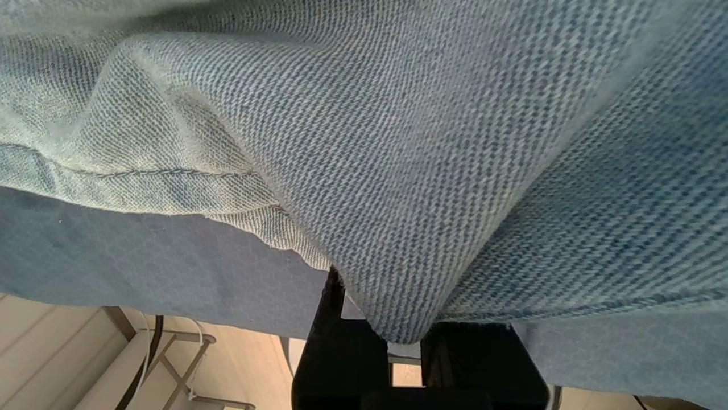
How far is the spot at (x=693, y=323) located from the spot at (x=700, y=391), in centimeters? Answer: Straight line: 3.8 cm.
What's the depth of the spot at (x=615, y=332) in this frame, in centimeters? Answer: I'd say 13.2 cm.
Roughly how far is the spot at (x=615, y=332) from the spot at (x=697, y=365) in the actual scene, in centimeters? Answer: Estimated: 2.9 cm.
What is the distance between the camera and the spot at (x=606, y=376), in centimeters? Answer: Maybe 14.8 cm.
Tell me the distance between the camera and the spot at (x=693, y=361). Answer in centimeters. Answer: 12.9 cm.
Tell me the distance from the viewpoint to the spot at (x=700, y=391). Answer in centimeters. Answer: Its depth is about 13.5 cm.
